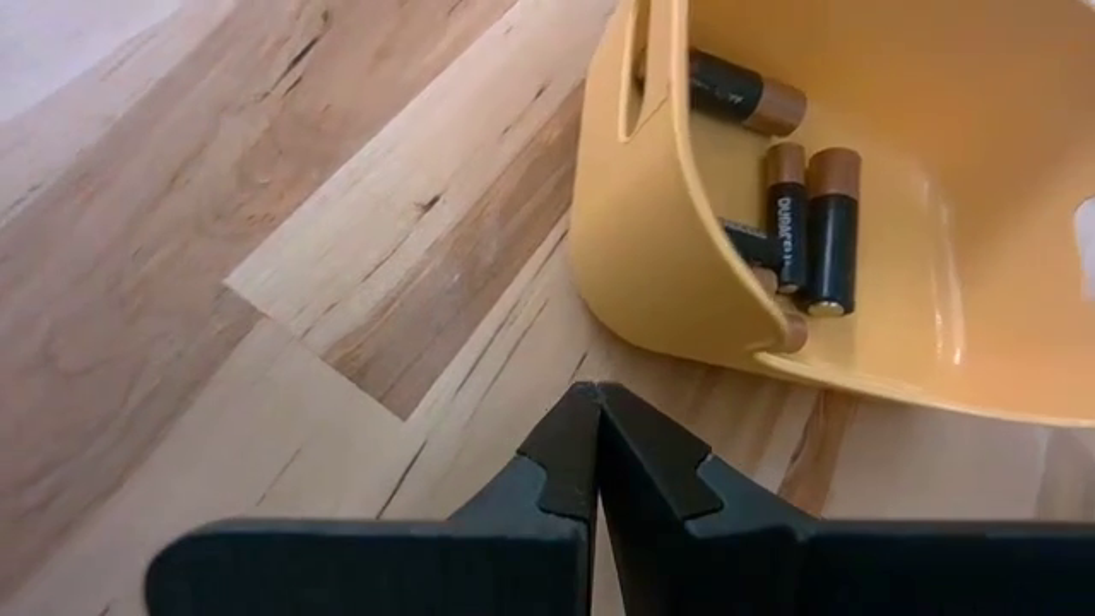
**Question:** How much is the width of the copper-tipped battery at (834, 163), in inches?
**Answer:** Looks like 0.5 in.

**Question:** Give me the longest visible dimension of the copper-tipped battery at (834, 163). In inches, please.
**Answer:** around 1.9 in

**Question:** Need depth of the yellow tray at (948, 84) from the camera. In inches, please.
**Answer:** About 6.3 in.

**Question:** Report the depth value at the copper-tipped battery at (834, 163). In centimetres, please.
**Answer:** Looks like 15.5 cm.

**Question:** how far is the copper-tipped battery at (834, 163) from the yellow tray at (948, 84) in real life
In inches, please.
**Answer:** About 1.7 in apart.

